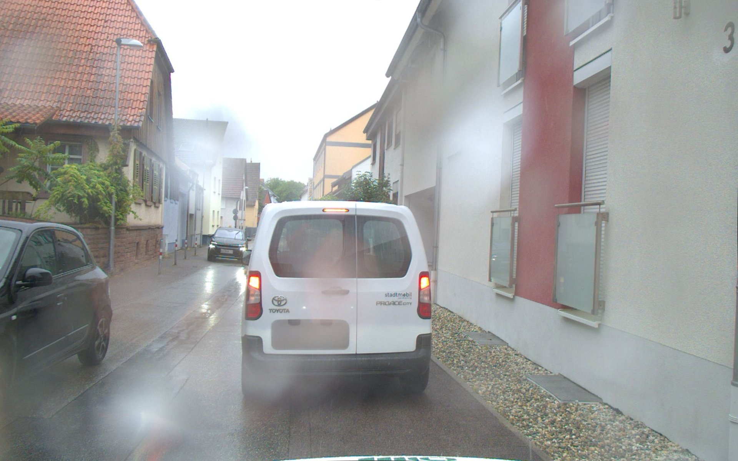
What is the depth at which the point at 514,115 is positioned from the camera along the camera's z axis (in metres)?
9.05

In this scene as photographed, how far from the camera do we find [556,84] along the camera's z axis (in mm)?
7509

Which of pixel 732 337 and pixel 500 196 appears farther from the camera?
pixel 500 196

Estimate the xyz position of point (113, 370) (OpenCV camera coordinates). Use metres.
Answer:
(-2.84, 1.50, 6.76)

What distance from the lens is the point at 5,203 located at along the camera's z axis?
713 inches

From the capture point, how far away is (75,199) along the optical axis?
648 inches

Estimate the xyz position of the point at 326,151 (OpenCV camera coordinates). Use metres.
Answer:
(-4.26, -6.24, 54.31)

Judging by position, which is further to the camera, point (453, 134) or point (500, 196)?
point (453, 134)

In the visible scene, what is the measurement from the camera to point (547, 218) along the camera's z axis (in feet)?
24.9

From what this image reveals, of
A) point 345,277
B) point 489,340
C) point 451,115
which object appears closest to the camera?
point 345,277

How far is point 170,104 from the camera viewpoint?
26.2 meters

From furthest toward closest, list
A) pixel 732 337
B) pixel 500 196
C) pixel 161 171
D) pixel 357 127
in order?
pixel 357 127 → pixel 161 171 → pixel 500 196 → pixel 732 337

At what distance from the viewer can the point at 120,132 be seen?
1847cm

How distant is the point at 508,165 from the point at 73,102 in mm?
14980

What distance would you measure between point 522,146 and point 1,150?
34.3ft

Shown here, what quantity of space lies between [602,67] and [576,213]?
1517 millimetres

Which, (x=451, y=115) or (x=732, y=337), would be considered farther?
(x=451, y=115)

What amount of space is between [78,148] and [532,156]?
15.5 m

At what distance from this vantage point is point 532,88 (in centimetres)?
830

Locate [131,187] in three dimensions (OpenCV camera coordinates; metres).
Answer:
(-7.11, -1.10, 18.13)

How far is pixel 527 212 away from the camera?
27.2ft

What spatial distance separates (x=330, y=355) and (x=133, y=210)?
14.4m

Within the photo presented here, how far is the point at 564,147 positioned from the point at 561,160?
0.15 meters
